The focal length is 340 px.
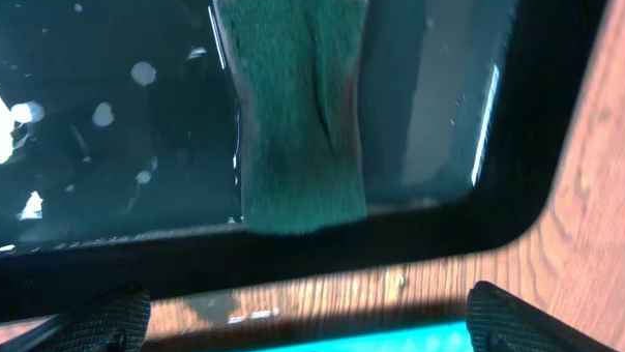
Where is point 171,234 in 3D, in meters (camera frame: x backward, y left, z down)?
(-0.161, 0.068, 0.028)

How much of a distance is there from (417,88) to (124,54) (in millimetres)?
126

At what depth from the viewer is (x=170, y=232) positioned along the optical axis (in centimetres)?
16.0

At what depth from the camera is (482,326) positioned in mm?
88

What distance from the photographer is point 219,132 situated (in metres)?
0.15

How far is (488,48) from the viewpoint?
0.16m

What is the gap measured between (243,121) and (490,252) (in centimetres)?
12.7

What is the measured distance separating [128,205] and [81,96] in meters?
0.05

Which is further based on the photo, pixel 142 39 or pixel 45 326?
pixel 142 39

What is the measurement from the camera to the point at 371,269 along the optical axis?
0.486 feet

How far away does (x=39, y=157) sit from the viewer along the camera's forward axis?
0.445 ft

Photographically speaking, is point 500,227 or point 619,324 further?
point 619,324

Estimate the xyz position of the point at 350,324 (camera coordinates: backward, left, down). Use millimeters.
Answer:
(-214, -24, 95)

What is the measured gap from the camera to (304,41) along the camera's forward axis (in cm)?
11.6

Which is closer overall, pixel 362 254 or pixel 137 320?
pixel 137 320

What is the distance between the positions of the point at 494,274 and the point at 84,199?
0.803 feet

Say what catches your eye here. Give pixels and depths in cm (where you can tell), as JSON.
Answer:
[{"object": "black tray", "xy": [286, 254], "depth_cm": 15.4}, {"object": "green sponge", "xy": [299, 105]}]

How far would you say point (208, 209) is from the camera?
16.1cm
